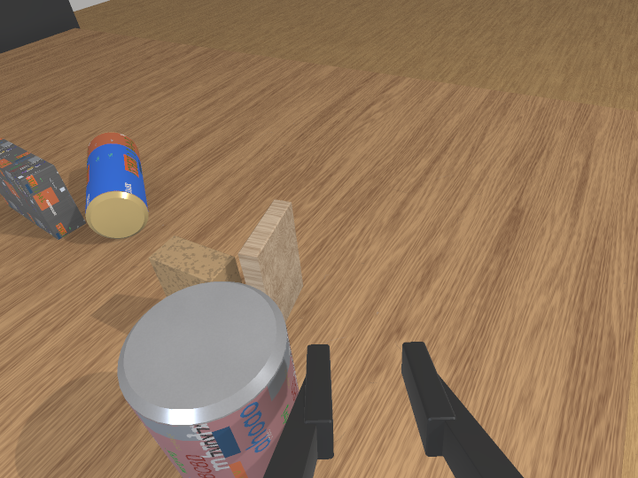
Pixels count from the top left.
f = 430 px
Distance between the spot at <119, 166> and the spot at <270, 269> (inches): 9.2 inches
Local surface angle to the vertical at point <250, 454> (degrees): 0°
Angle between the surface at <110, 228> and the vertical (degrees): 0°
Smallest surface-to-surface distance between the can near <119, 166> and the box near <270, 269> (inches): 6.2 inches
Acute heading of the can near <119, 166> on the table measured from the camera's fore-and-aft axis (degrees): 18°
